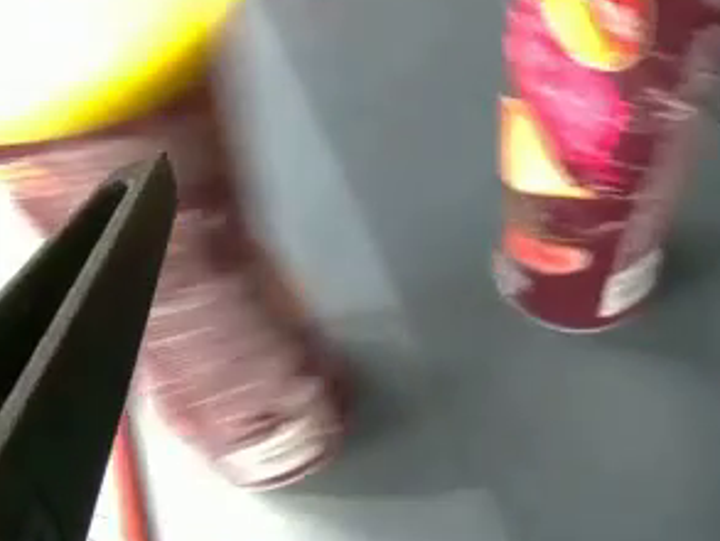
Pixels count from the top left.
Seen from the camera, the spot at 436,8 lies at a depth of 44.1 centimeters.
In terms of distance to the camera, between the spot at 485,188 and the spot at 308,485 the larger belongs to the spot at 485,188.
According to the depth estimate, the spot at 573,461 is 31.0 centimeters from the camera.
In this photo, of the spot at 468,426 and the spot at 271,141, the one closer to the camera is the spot at 468,426.
